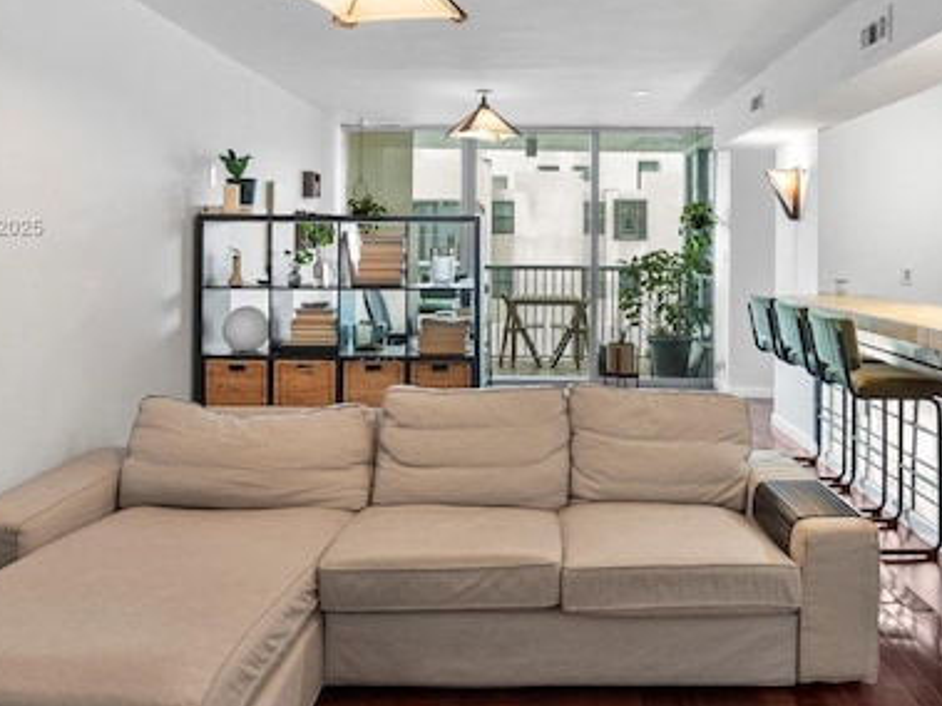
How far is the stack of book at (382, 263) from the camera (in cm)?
544.1
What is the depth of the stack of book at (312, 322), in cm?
541.8
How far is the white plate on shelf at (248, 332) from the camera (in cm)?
545.7
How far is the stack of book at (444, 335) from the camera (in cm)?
539.8
